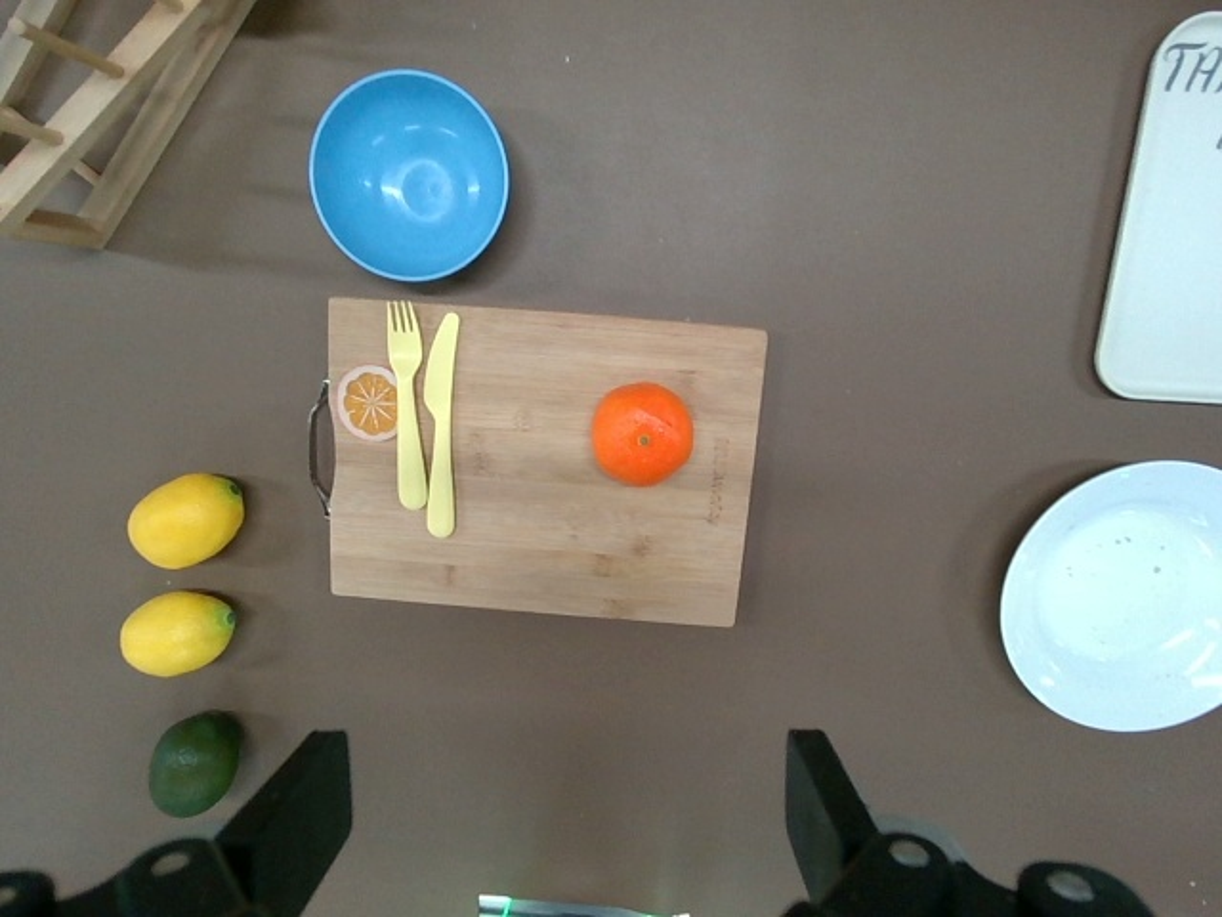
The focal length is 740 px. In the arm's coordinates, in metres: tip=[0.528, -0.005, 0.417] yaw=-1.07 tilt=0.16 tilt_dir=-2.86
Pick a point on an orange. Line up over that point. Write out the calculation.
Orange: pixel (644, 436)
Where the gripper would land: (619, 429)
Gap right in the image ≈ 0.016 m
Gap up in the image ≈ -0.004 m
Image right, in the arm's axes = (cos(yaw), sin(yaw)) = (cos(-1.07), sin(-1.07)) = (0.480, -0.877)
Image up, in the arm's axes = (-sin(yaw), cos(yaw)) = (0.877, 0.480)
Move = gap right × image right + gap up × image up = 0.016 × (0.480, -0.877) + (-0.004) × (0.877, 0.480) = (0.004, -0.016) m
Target = tip + move = (0.528, -0.005) + (0.004, -0.016) = (0.532, -0.021) m
Distance to move = √(0.004² + (-0.016)²) = 0.016 m
Already lined up (within 0.02 m)? 0.016 < 0.02, so yes
